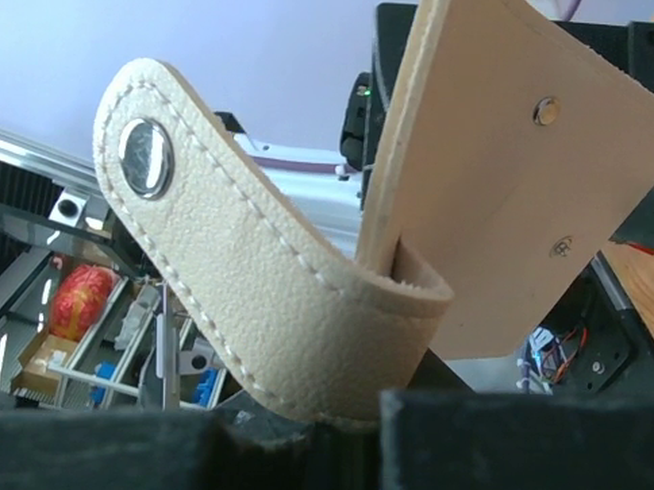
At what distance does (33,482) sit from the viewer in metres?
0.034

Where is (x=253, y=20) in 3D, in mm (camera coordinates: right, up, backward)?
(-89, 280, -733)

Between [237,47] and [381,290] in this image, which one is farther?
[237,47]

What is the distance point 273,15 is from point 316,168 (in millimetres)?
357

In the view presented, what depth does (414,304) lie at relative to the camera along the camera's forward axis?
74 mm

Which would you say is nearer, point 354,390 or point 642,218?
point 354,390

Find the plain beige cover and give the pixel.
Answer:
(522, 184)

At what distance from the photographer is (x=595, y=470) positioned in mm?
30

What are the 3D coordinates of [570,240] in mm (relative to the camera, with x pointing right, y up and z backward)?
(75, 1, -171)

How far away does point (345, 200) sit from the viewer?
0.442m

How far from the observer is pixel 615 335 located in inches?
19.20

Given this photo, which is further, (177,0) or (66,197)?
(66,197)

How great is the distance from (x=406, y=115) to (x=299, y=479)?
0.224 ft

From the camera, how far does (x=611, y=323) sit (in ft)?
1.636

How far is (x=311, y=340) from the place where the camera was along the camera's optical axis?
7.3 centimetres

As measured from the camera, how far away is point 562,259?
0.577 feet

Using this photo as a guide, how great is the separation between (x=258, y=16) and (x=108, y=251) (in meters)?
0.386

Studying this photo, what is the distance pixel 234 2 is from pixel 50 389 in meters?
4.397
